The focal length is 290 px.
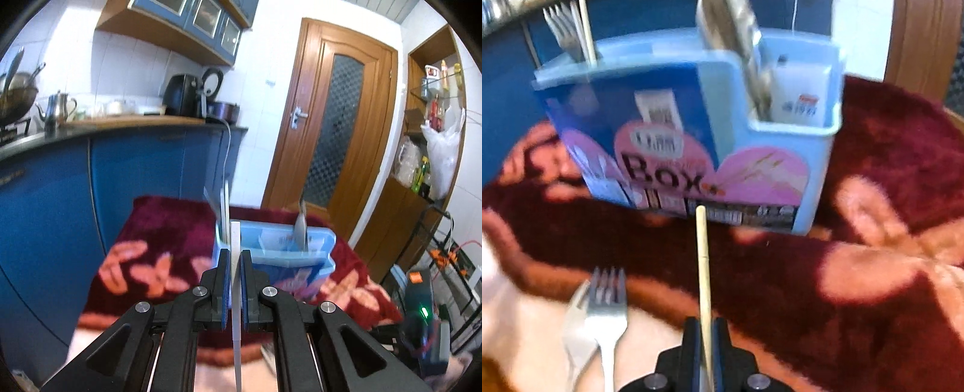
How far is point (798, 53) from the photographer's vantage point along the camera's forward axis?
162mm

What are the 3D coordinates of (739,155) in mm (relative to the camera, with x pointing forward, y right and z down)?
(148, 8, -21)

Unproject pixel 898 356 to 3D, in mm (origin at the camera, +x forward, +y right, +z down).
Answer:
(117, 98, 80)

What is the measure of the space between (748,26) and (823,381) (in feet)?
0.657

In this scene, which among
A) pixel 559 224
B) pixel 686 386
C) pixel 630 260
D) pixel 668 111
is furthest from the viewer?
pixel 559 224

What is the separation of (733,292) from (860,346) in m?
0.078

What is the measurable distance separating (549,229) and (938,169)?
13.96 inches

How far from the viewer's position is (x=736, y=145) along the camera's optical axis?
0.472ft

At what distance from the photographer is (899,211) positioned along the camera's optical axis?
0.666ft

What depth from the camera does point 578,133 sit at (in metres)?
0.167

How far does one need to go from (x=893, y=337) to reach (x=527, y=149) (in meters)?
0.423

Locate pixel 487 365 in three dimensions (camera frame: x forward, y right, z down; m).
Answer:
(0.120, -0.162, 0.106)

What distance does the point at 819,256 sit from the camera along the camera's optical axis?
0.167m

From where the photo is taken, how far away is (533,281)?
0.544 ft

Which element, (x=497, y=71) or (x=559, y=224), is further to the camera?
(x=497, y=71)

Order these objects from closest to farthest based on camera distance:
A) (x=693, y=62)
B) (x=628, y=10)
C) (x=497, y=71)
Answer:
(x=693, y=62) < (x=497, y=71) < (x=628, y=10)

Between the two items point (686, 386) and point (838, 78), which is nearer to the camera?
point (686, 386)

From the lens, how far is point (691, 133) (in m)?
0.140

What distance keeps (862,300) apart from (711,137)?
121mm

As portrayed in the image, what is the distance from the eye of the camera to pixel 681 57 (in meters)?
0.114

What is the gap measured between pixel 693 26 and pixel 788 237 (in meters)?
0.747

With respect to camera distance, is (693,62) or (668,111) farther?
(668,111)

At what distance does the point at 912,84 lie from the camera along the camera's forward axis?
3.298 feet
